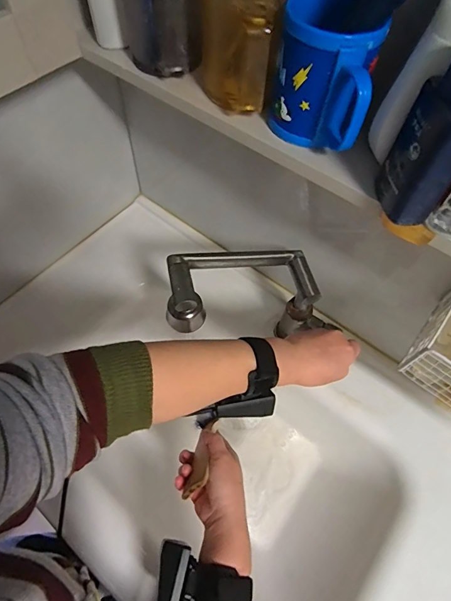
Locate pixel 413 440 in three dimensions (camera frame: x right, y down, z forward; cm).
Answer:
(27.4, 20.3, 54.8)

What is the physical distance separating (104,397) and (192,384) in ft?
0.263

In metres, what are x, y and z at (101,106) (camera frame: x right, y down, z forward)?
(-0.181, -0.283, 0.531)

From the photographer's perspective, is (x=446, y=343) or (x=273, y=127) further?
(x=446, y=343)

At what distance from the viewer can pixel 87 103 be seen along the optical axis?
51.0cm

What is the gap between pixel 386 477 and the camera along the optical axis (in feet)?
1.820

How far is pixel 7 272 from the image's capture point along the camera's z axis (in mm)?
573

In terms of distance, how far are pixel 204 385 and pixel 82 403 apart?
0.365 feet

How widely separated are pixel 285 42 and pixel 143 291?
47.0cm

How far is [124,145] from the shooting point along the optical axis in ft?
1.998

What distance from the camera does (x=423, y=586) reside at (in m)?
0.463

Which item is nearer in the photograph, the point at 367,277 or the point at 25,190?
the point at 25,190

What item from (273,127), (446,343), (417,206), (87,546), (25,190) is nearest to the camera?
(417,206)

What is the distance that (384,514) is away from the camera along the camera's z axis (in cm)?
52.1

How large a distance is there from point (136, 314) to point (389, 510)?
48.5 cm

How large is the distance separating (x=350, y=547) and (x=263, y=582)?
138mm

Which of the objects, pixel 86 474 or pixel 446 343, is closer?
pixel 446 343

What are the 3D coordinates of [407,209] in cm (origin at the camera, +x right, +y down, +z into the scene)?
(13.3, -6.7, 27.1)

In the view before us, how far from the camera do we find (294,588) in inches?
20.33

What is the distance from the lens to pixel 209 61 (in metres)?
0.335

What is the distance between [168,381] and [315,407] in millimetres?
432

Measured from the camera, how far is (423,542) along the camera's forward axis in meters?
0.488

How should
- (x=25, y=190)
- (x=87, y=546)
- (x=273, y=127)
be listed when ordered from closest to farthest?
1. (x=273, y=127)
2. (x=87, y=546)
3. (x=25, y=190)
